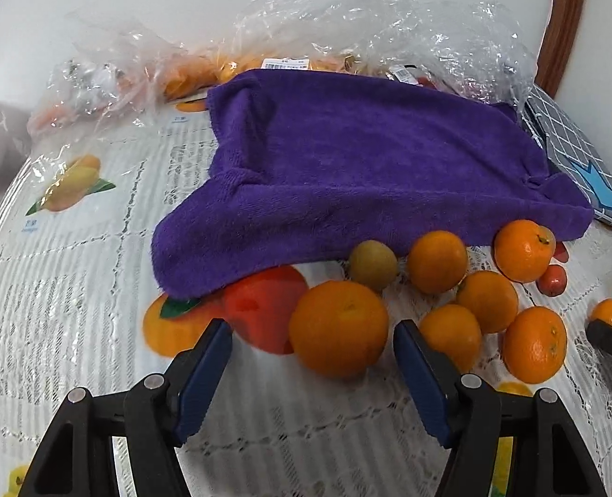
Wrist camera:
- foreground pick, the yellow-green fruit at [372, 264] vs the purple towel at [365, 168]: the yellow-green fruit
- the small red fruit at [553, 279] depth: 14.3 centimeters
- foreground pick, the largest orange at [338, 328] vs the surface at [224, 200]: the largest orange at [338, 328]
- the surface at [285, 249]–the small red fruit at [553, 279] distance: 18.1 centimeters
